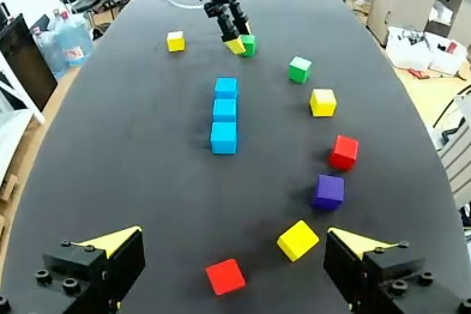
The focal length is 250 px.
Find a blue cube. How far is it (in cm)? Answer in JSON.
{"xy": [223, 131], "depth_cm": 32.2}
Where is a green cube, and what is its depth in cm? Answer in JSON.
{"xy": [300, 65], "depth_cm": 39.8}
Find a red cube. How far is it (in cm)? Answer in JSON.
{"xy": [225, 277], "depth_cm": 21.7}
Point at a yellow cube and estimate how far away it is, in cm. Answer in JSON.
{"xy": [297, 239], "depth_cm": 23.6}
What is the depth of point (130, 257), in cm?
9.0
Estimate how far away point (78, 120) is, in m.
0.389
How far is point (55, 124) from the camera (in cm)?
38.8
